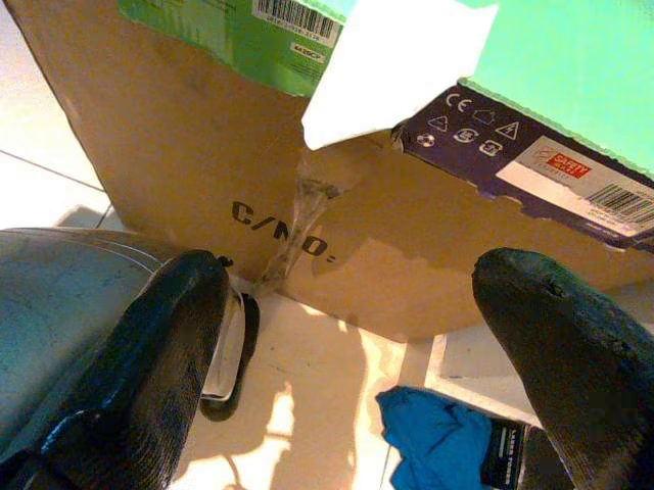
**Question:** What distance separates the blue cloth seen at (439, 439) from the camera? (in mm)
**Answer:** The blue cloth seen at (439, 439) sits 591 mm from the camera.

**Question:** From the camera, how far is point (147, 322)? (in mm)
**Answer:** Relative to the camera, point (147, 322) sits at a depth of 69 mm.

**Question:** Along the viewing direction, how far away is point (307, 63)? (in mm)
**Answer:** Point (307, 63) appears at a camera distance of 144 mm.

